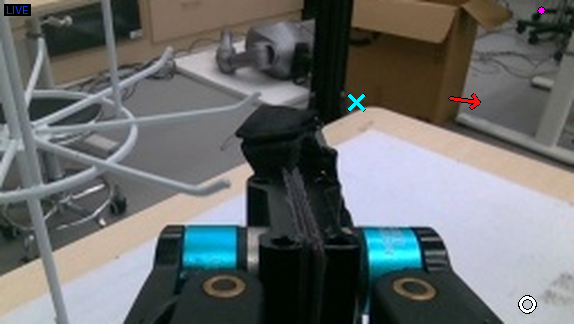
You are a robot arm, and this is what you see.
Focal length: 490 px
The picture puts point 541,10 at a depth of 431 centimetres.
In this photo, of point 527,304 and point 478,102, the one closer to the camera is point 527,304.
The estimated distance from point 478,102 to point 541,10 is 222 centimetres.
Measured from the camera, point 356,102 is 243 centimetres away.
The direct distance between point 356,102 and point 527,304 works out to 206 centimetres.
